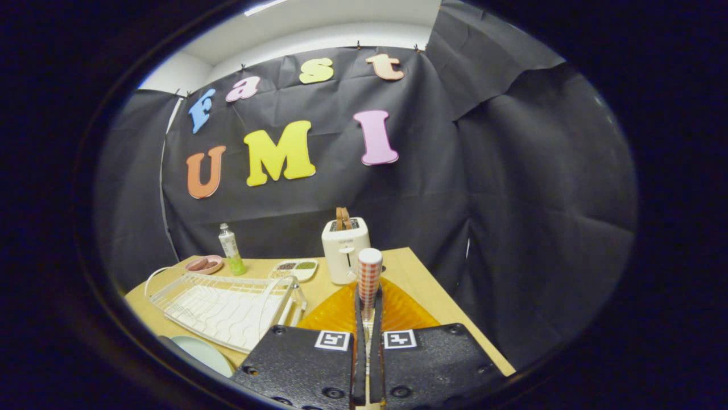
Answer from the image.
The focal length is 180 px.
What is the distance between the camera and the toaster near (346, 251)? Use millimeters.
It's 427 mm away.
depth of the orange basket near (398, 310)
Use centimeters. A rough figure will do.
That's 9 cm.
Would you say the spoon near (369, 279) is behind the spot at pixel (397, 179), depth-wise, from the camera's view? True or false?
false
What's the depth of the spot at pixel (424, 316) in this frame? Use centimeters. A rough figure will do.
About 8 cm from the camera.
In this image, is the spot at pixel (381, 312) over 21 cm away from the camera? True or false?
false
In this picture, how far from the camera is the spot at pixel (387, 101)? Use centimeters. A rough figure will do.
Roughly 76 cm from the viewpoint.
